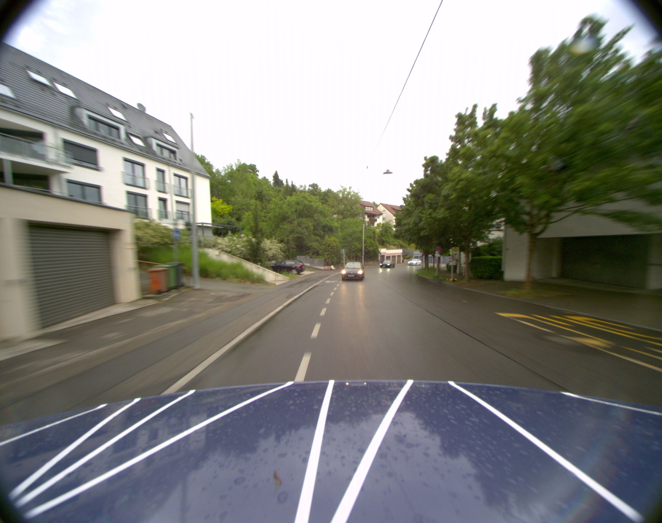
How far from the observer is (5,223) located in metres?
4.17

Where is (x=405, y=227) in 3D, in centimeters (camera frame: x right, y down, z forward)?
(767, -385, 2450)

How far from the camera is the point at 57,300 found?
533 centimetres

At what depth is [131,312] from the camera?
6.99 meters

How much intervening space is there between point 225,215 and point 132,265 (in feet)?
138

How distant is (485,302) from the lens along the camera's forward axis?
974cm

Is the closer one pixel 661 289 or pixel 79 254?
pixel 79 254

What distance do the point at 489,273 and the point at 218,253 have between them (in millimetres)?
21652

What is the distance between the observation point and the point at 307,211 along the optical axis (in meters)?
37.3

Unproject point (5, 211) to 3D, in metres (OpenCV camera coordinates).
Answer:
(-5.86, -0.95, 4.17)

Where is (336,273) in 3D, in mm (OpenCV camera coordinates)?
(507, 1088, 27115)

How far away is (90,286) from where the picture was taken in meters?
6.30

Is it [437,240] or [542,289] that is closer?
[542,289]

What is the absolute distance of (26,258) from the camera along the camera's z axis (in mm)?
4758

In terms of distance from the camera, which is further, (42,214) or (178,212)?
(178,212)

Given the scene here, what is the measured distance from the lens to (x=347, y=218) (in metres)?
58.3

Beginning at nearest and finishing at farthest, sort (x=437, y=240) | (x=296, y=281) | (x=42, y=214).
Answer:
(x=42, y=214) < (x=296, y=281) < (x=437, y=240)

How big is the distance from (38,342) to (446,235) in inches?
871

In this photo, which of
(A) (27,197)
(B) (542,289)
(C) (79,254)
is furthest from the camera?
(B) (542,289)

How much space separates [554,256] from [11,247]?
71.5 ft

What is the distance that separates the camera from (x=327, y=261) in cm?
3240

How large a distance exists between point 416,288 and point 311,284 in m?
6.95

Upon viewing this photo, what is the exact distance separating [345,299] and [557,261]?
13723mm
